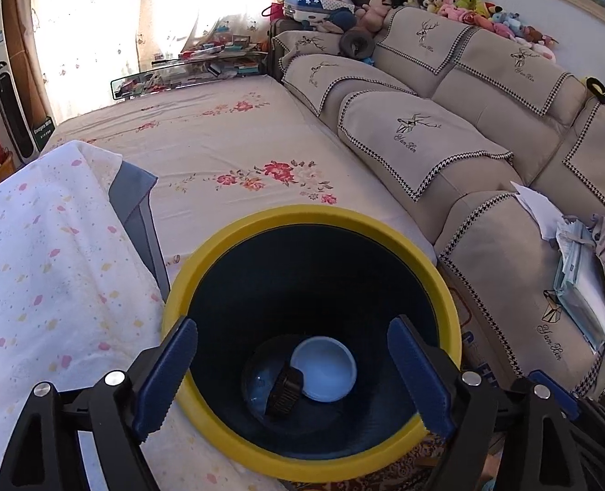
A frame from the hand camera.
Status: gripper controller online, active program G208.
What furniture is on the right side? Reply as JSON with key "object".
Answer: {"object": "sofa"}
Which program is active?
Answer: G208
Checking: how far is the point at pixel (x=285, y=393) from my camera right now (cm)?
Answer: 27 cm.
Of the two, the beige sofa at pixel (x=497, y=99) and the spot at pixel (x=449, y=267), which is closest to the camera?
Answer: The spot at pixel (x=449, y=267).
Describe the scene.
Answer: A gripper is held over a dark, yellow-rimmed container with a white bowl and a dark brown item inside. Around it are a surface with a floral cover, a beige sofa with embroidered covers, and plush toys along the top of the sofa. Light comes through a curtained window at the back.
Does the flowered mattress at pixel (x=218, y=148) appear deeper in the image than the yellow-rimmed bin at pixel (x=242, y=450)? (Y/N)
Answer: Y.
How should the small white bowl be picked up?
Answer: Grip its rim gently.
